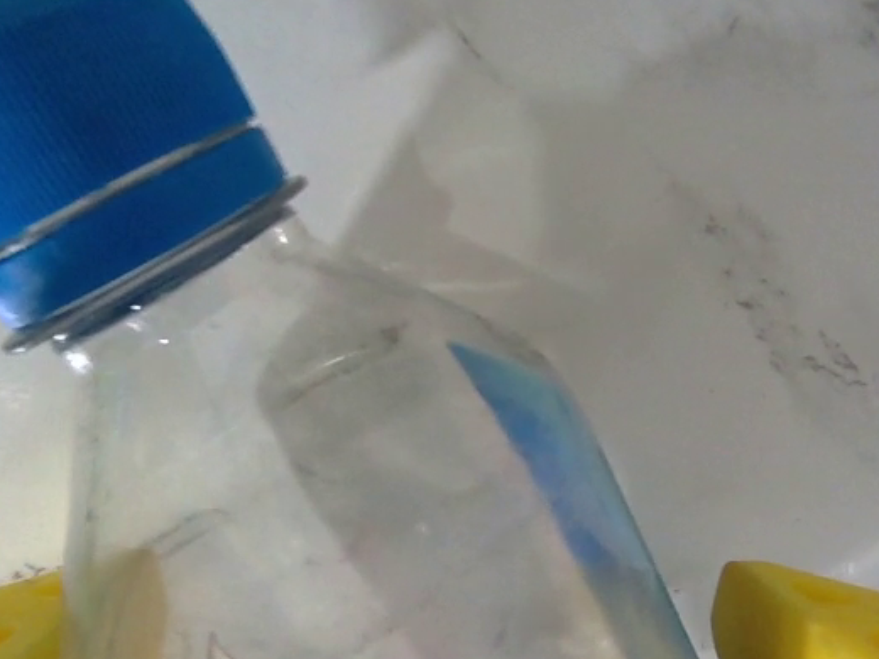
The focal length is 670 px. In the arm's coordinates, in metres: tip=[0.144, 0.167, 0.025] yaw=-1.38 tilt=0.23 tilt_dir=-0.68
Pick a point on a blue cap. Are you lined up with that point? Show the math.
Blue cap: pixel (41, 139)
Going straight down, the gripper lands at: (421, 521)
Offset right in the image ~ -0.037 m
Offset up in the image ~ 0.061 m
Image right, in the arm's axes = (cos(yaw), sin(yaw)) = (cos(-1.38), sin(-1.38)) = (0.190, -0.982)
Image up, in the arm's axes = (-sin(yaw), cos(yaw)) = (0.982, 0.190)
Move = offset right * image right + offset up * image up = -0.037 * (0.190, -0.982) + 0.061 * (0.982, 0.190) = (0.053, 0.048) m
Target = tip + move = (0.144, 0.167) + (0.053, 0.048) = (0.197, 0.215) m
Distance to move = sqrt(0.053**2 + 0.048**2) = 0.072 m
Lined up (within 0.02 m)? 0.072 >= 0.02, so no
